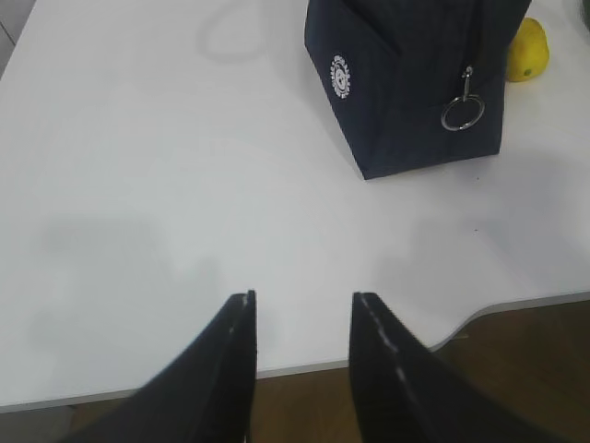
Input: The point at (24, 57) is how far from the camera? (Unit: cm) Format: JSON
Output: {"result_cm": 53.2}
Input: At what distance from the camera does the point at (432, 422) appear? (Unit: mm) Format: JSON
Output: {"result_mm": 65}
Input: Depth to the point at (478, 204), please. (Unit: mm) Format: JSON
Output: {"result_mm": 385}
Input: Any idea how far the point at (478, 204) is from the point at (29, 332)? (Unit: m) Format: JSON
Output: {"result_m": 0.366}
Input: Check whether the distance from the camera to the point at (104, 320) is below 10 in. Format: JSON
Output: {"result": false}
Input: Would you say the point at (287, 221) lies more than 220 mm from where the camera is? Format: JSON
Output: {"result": true}
